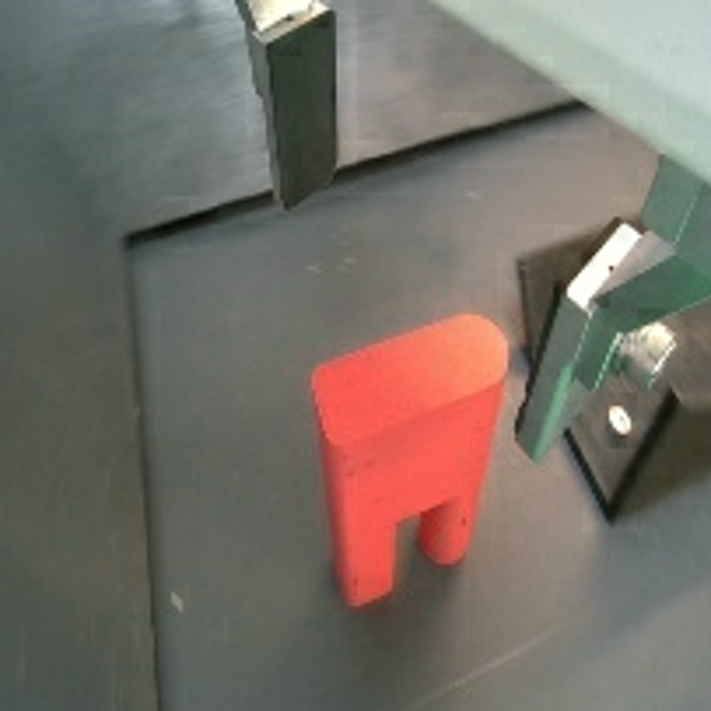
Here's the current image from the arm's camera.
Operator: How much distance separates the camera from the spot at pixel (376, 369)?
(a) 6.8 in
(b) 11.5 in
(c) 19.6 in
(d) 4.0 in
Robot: a
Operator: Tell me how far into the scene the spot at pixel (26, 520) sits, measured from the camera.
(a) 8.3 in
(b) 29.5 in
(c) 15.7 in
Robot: a
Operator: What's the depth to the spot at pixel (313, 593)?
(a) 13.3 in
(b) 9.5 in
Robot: b
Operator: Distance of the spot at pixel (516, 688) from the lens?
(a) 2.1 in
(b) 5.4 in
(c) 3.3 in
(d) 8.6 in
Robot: d
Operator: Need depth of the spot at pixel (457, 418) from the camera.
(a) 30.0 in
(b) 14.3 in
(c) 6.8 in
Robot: c
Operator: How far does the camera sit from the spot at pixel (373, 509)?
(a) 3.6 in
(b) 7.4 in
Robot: b
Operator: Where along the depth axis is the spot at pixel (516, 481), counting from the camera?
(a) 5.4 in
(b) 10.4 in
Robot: b
